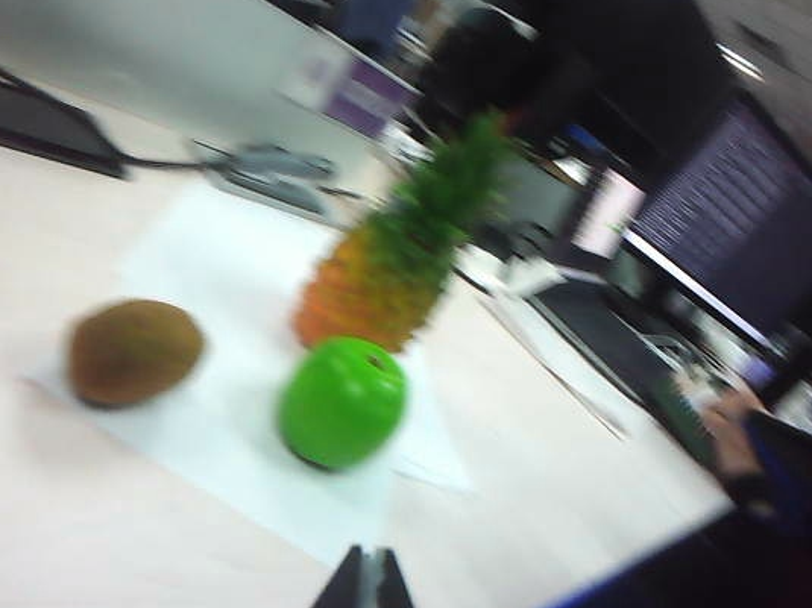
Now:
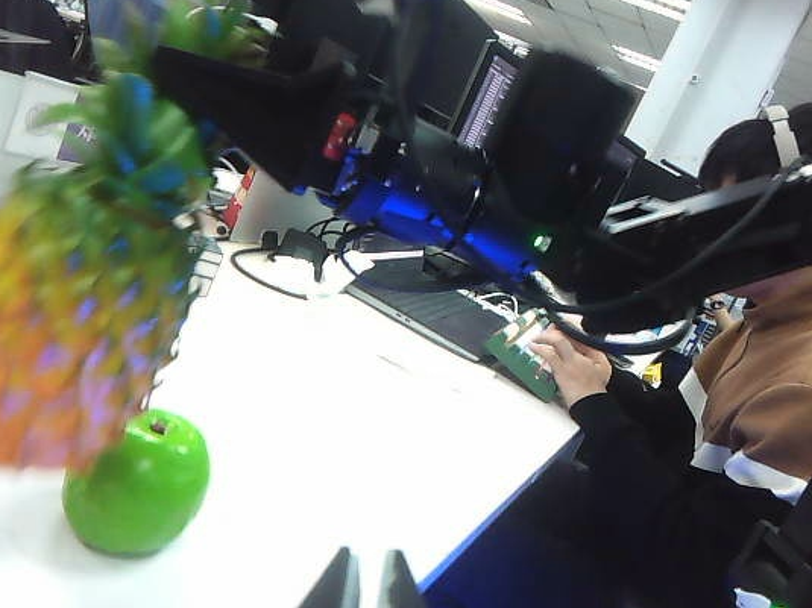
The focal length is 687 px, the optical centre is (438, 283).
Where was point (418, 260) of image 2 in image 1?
[599, 288]
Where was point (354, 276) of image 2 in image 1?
[537, 283]
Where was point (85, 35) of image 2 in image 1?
[336, 9]
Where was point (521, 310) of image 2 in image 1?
[694, 367]
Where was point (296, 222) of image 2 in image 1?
[492, 218]
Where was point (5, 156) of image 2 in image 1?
[276, 97]
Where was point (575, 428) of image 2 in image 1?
[729, 503]
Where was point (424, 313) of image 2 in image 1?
[596, 340]
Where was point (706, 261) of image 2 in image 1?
moved
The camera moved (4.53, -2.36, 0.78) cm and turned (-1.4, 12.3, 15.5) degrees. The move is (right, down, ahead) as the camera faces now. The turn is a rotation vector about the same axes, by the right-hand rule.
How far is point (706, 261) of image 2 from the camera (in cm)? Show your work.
Same point in image 1: it moved, so can't triangulate
Depth: about 35.8 cm
